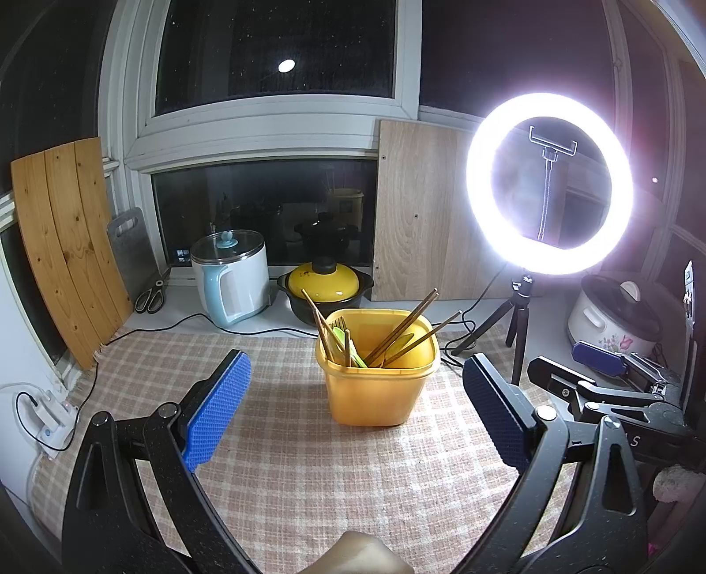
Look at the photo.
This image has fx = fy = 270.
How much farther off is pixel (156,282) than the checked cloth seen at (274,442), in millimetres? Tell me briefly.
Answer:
Looks like 287 millimetres.
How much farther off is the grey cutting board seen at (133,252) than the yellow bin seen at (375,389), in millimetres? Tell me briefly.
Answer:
Looks like 238 millimetres.
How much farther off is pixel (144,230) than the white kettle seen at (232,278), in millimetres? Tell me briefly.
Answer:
Looks like 84 millimetres.
